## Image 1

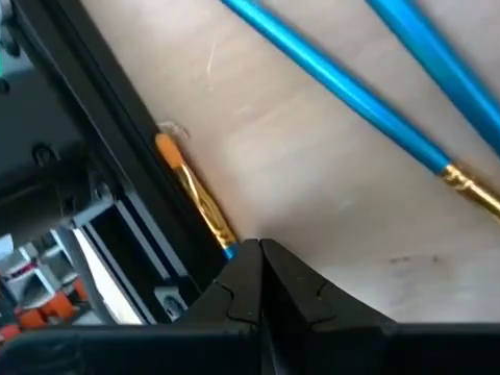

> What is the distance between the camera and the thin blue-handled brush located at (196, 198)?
11.0 cm.
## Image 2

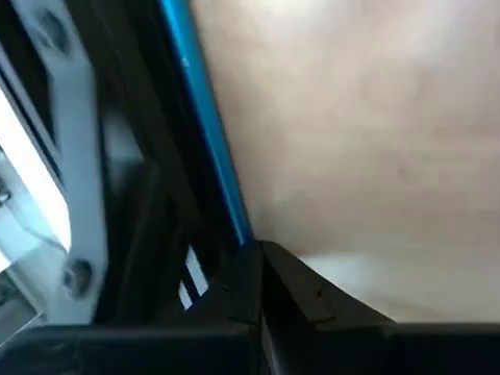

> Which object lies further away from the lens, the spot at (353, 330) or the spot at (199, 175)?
The spot at (199, 175).
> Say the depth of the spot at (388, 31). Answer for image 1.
6.6 cm.
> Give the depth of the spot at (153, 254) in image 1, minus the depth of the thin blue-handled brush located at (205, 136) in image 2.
3.1 cm.
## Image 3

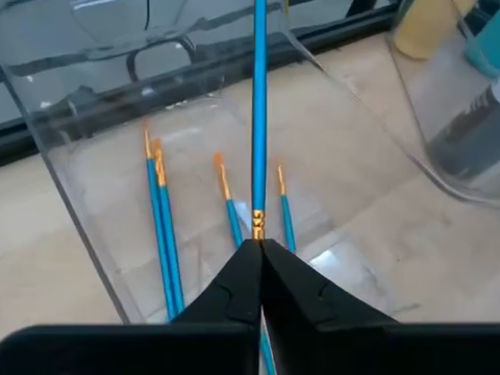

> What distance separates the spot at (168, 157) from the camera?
25.0 cm.
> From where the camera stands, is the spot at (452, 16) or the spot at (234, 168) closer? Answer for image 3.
The spot at (234, 168).
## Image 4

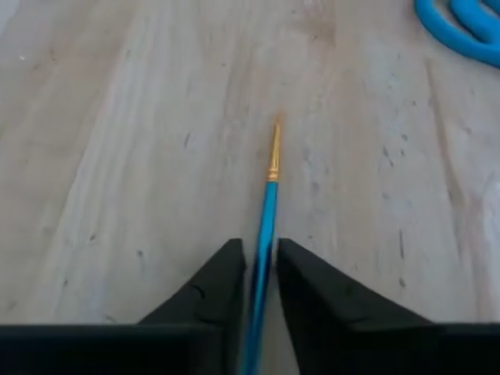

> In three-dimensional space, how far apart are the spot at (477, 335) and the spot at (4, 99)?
12.5 cm.
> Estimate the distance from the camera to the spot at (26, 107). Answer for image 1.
8.3 cm.
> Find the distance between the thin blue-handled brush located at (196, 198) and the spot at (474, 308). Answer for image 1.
8.0 cm.
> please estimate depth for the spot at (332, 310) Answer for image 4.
6.5 cm.
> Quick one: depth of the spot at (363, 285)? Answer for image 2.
9.1 cm.
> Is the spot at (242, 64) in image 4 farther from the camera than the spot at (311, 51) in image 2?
Yes.
